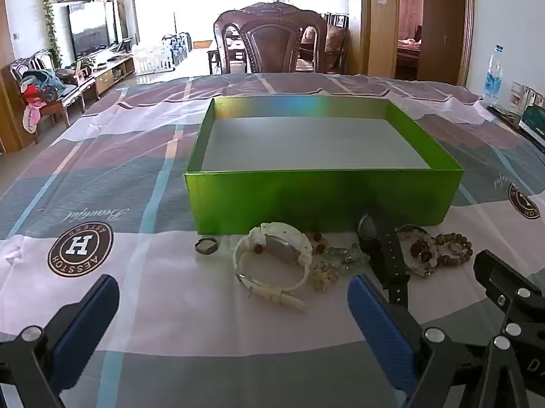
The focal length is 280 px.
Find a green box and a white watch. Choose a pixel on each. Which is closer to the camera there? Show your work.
Green box: at (230, 202), depth ≈ 24.2 cm
White watch: at (280, 239), depth ≈ 21.6 cm
Depths: 21.6 < 24.2
Closer to the camera: white watch
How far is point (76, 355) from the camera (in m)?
0.067
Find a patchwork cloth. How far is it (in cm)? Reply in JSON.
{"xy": [205, 382], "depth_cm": 15.9}
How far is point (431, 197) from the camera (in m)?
0.228
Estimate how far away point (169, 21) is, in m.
4.725
